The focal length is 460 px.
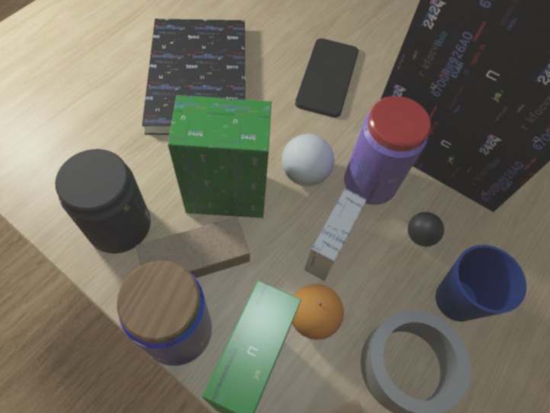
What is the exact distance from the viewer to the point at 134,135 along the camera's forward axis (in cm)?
62.8

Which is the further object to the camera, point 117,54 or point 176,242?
point 117,54

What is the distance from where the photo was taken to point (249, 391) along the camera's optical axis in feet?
1.069

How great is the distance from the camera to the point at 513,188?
21.80 inches

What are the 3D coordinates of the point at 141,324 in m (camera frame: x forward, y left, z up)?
(0.386, 0.112, -0.099)

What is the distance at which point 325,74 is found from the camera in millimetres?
686

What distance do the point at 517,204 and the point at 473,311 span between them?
211 millimetres

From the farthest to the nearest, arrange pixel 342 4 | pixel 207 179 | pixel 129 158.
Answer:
pixel 342 4 → pixel 129 158 → pixel 207 179

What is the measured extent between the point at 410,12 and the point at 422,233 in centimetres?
42.2

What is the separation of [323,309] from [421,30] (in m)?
0.302

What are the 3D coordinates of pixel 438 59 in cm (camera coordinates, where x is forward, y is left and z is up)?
(47.9, -17.0, 15.3)

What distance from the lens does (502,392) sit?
1.660ft

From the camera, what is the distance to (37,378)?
42.90 inches

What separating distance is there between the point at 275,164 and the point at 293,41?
0.230m

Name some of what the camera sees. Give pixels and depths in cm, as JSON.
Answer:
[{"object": "box", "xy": [220, 154], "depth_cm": 45.5}, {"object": "jar", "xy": [103, 200], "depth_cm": 45.1}, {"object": "phone", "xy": [327, 78], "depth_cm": 68.3}]

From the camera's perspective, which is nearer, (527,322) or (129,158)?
(527,322)

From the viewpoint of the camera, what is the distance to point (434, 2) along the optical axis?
43.5cm

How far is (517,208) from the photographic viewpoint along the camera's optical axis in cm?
61.1
